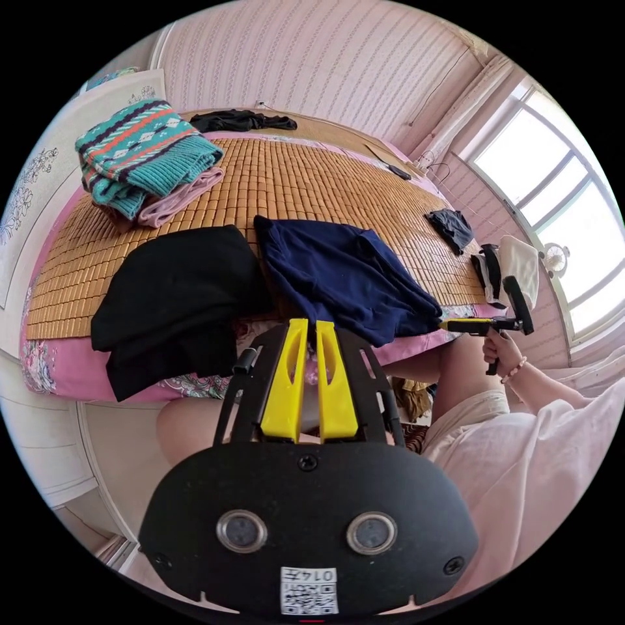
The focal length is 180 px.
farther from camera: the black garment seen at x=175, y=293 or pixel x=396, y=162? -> pixel x=396, y=162
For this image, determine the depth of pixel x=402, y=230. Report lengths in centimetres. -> ~64.0 cm
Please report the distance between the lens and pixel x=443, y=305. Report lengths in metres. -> ~0.545 m
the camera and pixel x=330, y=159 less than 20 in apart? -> no
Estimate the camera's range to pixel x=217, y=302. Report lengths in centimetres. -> ~26.5 cm
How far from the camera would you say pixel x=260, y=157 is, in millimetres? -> ~547 mm
